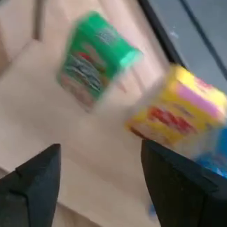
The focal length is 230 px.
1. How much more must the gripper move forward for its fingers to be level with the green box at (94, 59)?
16.8 centimetres
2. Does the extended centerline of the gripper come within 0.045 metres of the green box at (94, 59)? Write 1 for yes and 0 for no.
1
